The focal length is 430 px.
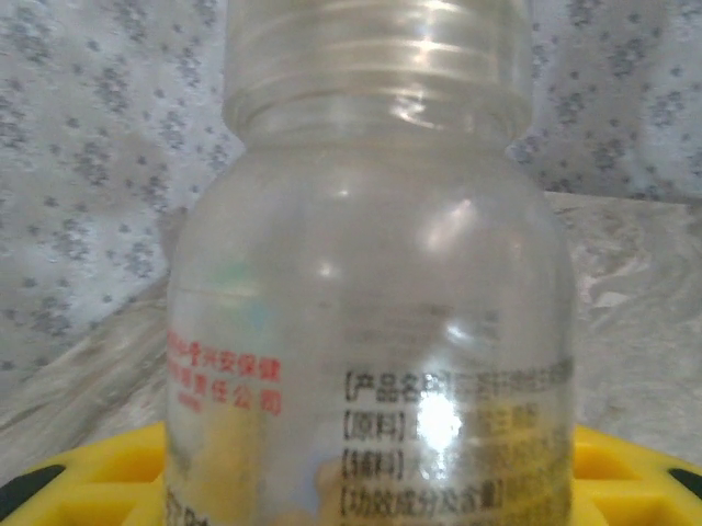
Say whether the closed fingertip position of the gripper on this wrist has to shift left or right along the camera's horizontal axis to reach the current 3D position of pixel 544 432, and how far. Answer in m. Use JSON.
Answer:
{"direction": "right", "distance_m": 0.022}

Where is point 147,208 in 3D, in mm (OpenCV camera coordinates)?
(-266, -70, 545)

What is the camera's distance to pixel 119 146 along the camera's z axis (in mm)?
501

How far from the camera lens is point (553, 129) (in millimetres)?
639

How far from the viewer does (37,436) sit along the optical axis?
1.225 feet

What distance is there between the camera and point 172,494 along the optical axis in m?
0.056

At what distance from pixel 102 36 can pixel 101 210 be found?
0.628 feet

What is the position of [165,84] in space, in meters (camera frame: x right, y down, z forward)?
(-0.242, -0.227, 0.540)

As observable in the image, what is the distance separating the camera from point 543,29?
574 millimetres

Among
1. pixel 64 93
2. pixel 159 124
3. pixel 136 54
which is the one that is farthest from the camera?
pixel 159 124

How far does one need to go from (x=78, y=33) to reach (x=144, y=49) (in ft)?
0.245

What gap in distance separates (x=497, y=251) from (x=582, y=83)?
660 mm

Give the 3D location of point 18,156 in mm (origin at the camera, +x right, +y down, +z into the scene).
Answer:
(-332, -106, 417)

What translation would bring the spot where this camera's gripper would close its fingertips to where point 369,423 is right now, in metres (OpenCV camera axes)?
(0.000, -0.019, -0.049)

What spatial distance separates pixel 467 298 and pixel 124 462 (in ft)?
0.203

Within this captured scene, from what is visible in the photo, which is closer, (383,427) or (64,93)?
(383,427)

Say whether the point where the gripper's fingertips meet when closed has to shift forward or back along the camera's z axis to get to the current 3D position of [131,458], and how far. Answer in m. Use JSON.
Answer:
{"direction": "back", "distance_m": 0.022}

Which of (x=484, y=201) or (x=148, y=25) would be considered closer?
(x=484, y=201)

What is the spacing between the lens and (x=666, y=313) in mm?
392

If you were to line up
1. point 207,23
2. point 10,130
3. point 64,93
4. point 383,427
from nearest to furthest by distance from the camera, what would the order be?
point 383,427 → point 10,130 → point 64,93 → point 207,23

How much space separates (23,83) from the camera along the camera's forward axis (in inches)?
16.26

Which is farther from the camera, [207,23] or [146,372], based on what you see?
[207,23]

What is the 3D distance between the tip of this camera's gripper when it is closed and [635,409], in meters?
0.314

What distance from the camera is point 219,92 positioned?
0.615m

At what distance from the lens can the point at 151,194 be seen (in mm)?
548

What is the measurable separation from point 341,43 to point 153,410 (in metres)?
0.402

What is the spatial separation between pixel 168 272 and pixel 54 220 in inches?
6.24
